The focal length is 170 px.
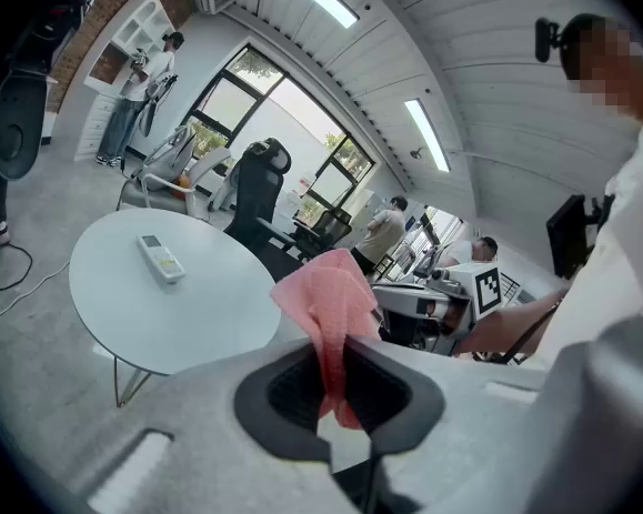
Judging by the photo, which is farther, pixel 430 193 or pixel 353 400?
pixel 430 193

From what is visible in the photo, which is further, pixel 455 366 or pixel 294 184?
pixel 294 184

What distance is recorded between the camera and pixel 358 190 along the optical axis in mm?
3597

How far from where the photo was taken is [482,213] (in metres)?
2.492

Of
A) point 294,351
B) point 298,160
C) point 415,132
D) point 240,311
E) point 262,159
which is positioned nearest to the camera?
point 294,351

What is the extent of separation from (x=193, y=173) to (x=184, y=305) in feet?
3.580

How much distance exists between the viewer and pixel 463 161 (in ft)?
6.192

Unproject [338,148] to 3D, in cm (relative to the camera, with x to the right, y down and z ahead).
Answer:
(31.2, -219.9, 303.7)

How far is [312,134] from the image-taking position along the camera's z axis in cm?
272.5

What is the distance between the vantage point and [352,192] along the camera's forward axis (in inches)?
143.09

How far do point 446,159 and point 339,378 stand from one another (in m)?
3.064

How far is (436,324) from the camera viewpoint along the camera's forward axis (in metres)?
0.201

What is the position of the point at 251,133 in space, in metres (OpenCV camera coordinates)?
(-1.196, -2.057, 2.360)

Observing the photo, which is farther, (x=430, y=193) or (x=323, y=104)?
(x=430, y=193)

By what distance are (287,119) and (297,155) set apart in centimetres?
67.7

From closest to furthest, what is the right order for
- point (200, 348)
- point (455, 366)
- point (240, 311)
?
point (455, 366) < point (200, 348) < point (240, 311)

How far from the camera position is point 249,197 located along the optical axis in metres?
0.908

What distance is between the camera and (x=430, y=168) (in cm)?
268.1

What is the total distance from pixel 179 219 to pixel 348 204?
3.580 meters

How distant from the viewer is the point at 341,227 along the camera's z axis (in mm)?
2569

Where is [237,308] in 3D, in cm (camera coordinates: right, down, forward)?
(-19.1, 11.5, 35.3)

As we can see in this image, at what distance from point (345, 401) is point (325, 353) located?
0.039 m

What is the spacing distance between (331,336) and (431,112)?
2.850 m
